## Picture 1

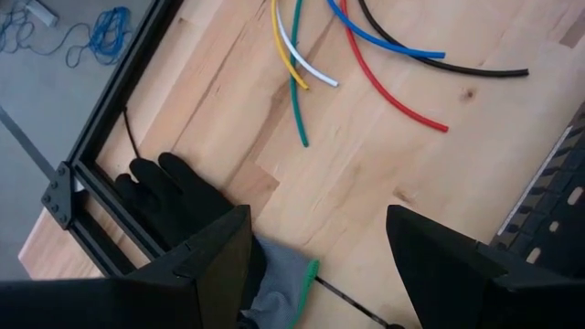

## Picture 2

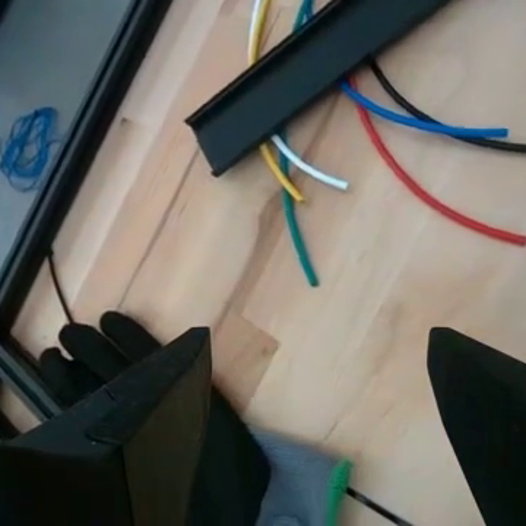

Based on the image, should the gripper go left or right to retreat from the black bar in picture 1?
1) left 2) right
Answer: 2) right
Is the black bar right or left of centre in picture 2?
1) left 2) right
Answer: 2) right
